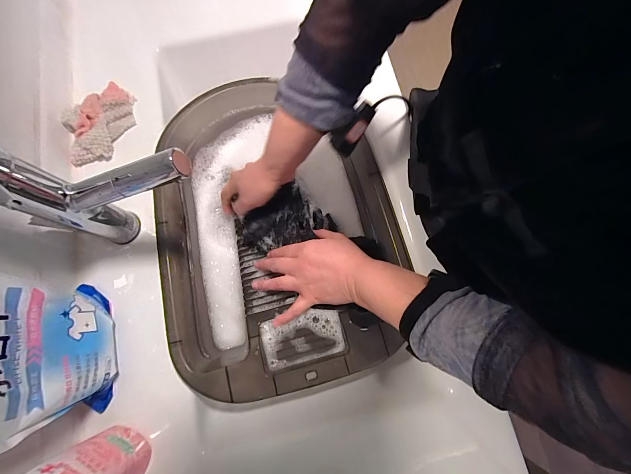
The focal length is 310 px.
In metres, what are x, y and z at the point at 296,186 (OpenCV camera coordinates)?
(-0.030, -0.082, 0.495)

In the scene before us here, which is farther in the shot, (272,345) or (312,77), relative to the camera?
(272,345)

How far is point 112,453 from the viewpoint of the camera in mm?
322

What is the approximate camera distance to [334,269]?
14.81 inches

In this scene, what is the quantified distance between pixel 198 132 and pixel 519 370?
52.8 centimetres

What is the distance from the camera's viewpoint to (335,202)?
0.512 meters

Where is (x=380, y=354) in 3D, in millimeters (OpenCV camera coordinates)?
(81, 148, 385)

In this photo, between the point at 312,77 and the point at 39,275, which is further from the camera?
the point at 39,275

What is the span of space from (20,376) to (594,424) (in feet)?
1.495

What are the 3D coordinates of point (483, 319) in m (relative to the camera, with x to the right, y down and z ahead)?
(0.144, 0.071, 0.263)

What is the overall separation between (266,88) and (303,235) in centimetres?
27.0

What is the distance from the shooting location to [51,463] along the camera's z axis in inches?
11.02

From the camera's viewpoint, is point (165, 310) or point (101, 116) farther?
point (101, 116)

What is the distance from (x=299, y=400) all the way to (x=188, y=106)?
0.469 m

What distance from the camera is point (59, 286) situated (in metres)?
0.386

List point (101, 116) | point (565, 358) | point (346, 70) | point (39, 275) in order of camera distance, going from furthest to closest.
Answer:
point (101, 116), point (39, 275), point (346, 70), point (565, 358)

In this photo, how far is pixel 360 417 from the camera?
384mm

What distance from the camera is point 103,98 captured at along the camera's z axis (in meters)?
0.467

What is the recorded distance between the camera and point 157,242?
0.423 metres

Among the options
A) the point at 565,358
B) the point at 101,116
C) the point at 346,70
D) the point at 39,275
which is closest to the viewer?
the point at 565,358

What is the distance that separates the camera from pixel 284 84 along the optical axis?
0.338 metres

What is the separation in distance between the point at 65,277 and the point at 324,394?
37.1 cm

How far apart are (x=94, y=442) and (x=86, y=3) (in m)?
0.707
